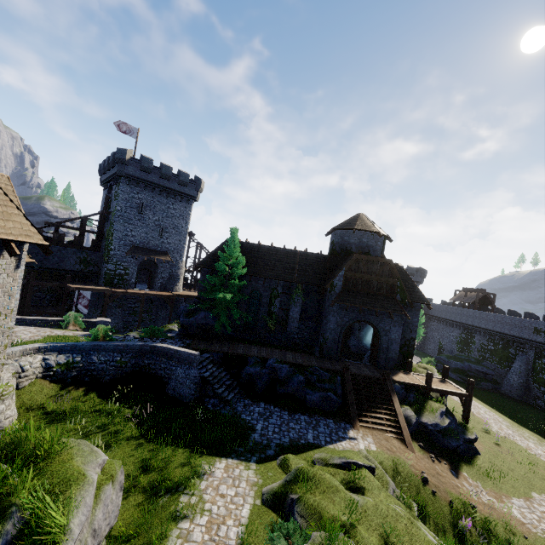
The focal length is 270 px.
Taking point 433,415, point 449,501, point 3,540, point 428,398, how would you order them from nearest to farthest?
point 3,540 → point 449,501 → point 433,415 → point 428,398

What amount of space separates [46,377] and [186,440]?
8.11 metres

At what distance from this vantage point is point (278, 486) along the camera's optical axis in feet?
32.9

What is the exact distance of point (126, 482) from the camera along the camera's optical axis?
978 cm

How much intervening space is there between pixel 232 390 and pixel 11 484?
12515mm

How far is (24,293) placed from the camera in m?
27.9

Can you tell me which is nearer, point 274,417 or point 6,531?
point 6,531

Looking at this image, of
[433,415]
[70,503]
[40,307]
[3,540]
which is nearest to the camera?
[3,540]

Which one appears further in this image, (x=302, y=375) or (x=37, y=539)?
(x=302, y=375)

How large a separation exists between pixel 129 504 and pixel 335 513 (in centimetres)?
676

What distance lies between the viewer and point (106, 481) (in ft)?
23.7

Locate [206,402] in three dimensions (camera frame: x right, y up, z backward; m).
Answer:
(-3.95, -7.78, -16.33)

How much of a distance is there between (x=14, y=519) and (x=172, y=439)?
7524mm

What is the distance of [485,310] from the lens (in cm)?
4869

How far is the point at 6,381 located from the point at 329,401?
54.2 ft

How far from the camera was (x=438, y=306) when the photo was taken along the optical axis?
55.8 metres

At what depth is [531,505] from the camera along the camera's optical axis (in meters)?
14.9

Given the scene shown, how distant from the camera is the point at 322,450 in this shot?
1353 cm

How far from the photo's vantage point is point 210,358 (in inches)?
749

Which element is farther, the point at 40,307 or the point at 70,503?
the point at 40,307

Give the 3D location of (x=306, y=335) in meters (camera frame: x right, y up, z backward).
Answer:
(3.15, -5.86, -25.50)

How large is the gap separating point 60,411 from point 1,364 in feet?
11.5

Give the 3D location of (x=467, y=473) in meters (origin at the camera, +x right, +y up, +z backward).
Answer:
(11.69, -12.10, -16.38)
